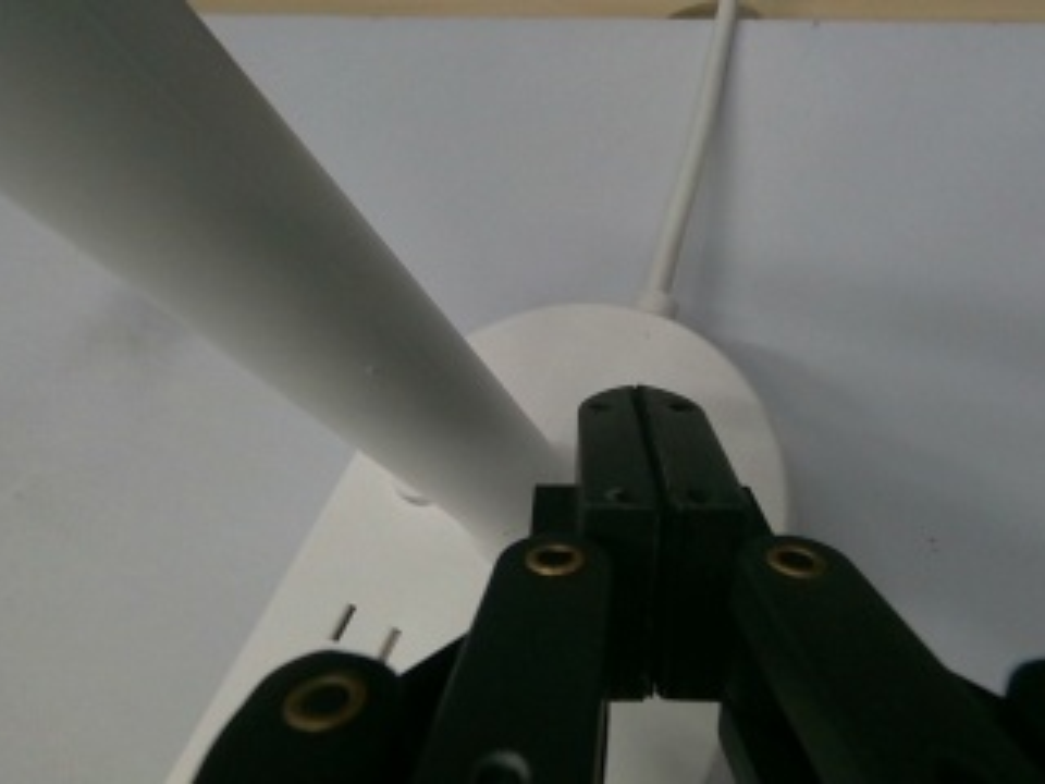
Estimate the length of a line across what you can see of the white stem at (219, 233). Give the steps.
True size ≈ 2.1 cm
Edge pixels: (167, 305), (292, 134)
Apparent size = √((292 - 167)² + (305 - 134)²) = 212 px
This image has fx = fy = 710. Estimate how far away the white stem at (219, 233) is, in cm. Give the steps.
Distance from the camera = focal length · true size / apparent size = 710 · 2.1 / 212 = 7.0 cm
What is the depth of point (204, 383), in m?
0.240
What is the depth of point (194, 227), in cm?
6.3
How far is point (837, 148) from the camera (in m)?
0.197
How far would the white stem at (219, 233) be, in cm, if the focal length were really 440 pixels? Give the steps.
Distance from the camera = focal length · true size / apparent size = 440 · 2.1 / 212 = 4.4 cm
